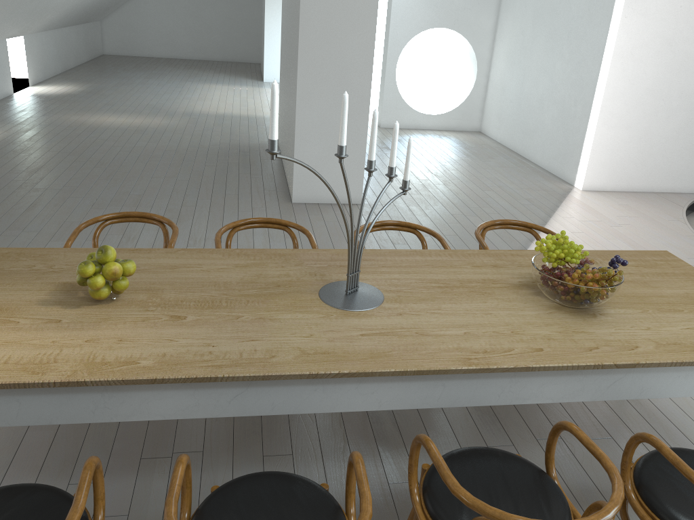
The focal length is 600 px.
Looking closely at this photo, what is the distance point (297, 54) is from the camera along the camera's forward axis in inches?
216

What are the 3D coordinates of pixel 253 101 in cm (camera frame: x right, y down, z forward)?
(-178, -269, 1148)

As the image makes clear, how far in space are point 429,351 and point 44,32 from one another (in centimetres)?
1263

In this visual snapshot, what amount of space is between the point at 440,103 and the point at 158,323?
1167 cm

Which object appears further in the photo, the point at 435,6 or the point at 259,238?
the point at 435,6

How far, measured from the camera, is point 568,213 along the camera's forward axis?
248 inches

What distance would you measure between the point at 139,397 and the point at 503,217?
15.6 feet

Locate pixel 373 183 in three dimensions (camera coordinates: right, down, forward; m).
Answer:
(0.30, -0.66, 6.81)

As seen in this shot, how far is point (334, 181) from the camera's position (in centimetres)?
596

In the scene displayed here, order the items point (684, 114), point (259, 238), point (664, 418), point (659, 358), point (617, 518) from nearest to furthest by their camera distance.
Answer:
point (659, 358) < point (617, 518) < point (664, 418) < point (259, 238) < point (684, 114)

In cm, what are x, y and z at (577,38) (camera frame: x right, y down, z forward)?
(280, -247, 729)

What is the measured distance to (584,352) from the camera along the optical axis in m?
2.14

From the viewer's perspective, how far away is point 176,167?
22.5 feet

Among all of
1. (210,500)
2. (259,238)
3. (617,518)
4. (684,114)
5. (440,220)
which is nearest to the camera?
(210,500)

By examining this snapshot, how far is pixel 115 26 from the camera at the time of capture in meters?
16.9

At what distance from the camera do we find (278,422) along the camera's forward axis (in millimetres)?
2886

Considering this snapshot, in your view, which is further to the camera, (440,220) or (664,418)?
(440,220)

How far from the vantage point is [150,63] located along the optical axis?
15797mm

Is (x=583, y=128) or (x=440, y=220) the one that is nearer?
(x=440, y=220)

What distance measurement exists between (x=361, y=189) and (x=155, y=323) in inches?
161

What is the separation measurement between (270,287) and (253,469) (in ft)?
2.67

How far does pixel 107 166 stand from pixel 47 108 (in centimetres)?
361

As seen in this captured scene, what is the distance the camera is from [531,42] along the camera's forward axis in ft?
27.8
